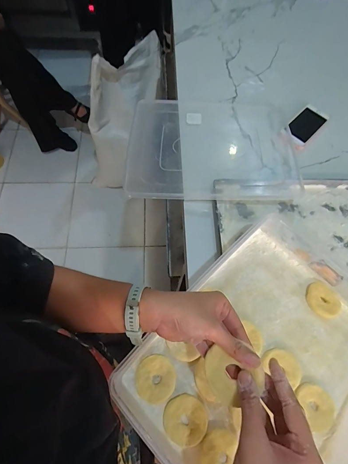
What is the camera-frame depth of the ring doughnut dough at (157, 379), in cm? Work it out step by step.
Opposite edges: (155, 354), (155, 405)
Real span across the view ≈ 7.3 cm
Span in the image = 405 − 354 = 51 px
Focal length ≈ 260 px
Depth = focal length × real span / span in the image = 260 × 7.3 / 51 = 37.2 cm
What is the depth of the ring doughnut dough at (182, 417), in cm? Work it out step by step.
Opposite edges: (185, 393), (185, 448)
Real span across the view ≈ 7.6 cm
Span in the image = 448 − 393 = 55 px
Depth = focal length × real span / span in the image = 260 × 7.6 / 55 = 35.9 cm
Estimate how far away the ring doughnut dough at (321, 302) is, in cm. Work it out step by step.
Opposite edges: (308, 285), (337, 315)
Real span across the view ≈ 7.1 cm
Span in the image = √((337 − 308)² + (315 − 285)²) = 42 px
Depth = focal length × real span / span in the image = 260 × 7.1 / 42 = 44.0 cm
